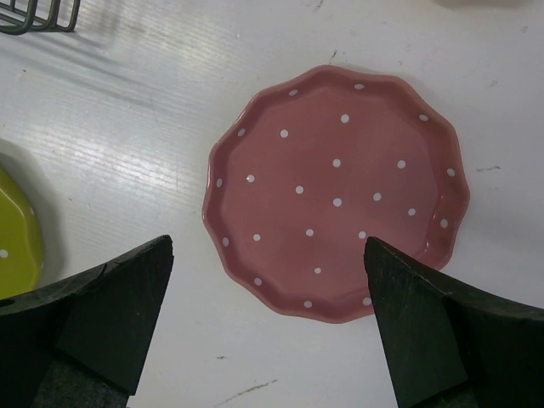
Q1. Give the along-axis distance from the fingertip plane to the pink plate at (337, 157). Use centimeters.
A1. The forward distance from the fingertips along the gripper's pointing direction to the pink plate at (337, 157) is 10.8 cm.

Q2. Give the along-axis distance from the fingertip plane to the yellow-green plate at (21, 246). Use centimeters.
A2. The forward distance from the fingertips along the gripper's pointing direction to the yellow-green plate at (21, 246) is 6.7 cm.

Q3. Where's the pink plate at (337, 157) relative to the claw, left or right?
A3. Measured against the claw, the pink plate at (337, 157) lies right.

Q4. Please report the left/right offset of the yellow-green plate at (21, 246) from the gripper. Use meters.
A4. The off-center distance of the yellow-green plate at (21, 246) from the gripper centerline is 0.212 m to the left.

